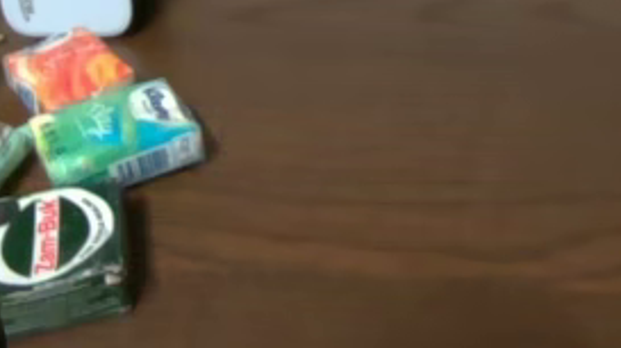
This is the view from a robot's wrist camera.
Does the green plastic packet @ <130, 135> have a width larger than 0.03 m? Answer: Yes.
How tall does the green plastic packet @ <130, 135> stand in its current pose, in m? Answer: 0.034 m.
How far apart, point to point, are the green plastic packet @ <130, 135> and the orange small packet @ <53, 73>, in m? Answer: 0.080 m.
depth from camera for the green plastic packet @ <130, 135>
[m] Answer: 0.357 m.
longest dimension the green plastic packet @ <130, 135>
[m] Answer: 0.072 m.
